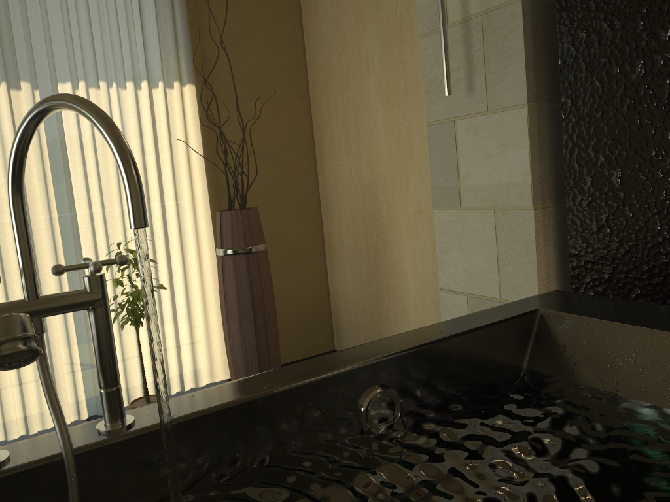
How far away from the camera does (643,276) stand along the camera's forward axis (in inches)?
59.7

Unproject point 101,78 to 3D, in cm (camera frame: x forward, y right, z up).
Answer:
(281, -113, 80)

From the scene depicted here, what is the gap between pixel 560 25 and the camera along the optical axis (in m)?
1.62

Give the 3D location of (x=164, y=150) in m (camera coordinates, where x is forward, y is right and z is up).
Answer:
(2.97, -0.87, 0.47)

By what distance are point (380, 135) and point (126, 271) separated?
1.45 meters

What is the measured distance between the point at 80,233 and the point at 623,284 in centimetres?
235

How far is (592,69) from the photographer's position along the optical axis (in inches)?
61.3

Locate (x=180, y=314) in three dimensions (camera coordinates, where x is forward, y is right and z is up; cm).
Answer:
(305, -81, -38)

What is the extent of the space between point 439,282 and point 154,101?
1.73m

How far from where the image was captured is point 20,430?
8.87 ft

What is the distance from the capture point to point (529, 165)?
1.75 meters

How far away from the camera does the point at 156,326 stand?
65 cm

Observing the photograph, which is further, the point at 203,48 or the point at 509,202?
the point at 203,48

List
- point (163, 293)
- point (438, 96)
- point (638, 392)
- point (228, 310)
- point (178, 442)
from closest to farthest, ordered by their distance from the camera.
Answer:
point (178, 442), point (638, 392), point (438, 96), point (228, 310), point (163, 293)

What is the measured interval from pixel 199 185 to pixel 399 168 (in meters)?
1.07

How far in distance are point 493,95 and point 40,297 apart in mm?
1485

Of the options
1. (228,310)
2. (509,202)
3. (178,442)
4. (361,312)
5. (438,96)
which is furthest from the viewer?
(361,312)

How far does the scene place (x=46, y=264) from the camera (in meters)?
2.71

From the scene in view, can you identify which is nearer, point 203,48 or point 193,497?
point 193,497

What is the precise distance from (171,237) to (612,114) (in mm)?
2182

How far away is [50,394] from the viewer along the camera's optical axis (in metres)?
0.78

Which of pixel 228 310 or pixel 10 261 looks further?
pixel 10 261

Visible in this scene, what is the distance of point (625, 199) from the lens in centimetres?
153
